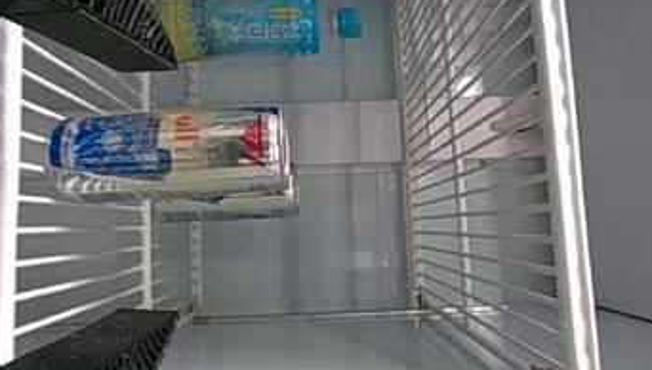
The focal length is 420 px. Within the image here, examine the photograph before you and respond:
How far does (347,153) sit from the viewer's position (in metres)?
0.546

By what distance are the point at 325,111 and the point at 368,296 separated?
25.1cm

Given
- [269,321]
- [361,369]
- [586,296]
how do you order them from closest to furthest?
[586,296]
[361,369]
[269,321]

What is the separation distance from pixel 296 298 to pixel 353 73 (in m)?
0.312

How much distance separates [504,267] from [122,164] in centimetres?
48.5

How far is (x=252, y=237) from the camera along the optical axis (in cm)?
54.4

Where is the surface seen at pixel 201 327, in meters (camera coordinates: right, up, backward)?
(-0.144, -0.164, -0.476)

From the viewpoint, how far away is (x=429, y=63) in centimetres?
46.9

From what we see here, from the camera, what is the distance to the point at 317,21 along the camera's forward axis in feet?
1.373

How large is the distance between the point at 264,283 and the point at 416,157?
0.256 metres

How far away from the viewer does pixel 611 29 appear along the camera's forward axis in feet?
1.429

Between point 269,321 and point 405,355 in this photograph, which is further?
point 269,321

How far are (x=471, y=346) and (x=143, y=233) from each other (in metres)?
0.303

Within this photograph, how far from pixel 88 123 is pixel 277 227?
0.326 meters

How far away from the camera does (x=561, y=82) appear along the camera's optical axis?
8.22 inches

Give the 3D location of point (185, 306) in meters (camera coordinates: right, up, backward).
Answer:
(-0.169, -0.146, -0.498)

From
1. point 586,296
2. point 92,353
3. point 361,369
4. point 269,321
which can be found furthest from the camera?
point 269,321

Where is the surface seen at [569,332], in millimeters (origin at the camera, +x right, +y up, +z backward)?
(118, -72, -198)

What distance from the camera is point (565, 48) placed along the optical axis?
0.691 feet

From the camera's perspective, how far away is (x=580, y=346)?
195 mm

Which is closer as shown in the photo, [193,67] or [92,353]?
[92,353]

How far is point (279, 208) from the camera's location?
0.378 meters

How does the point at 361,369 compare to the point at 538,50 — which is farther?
the point at 361,369
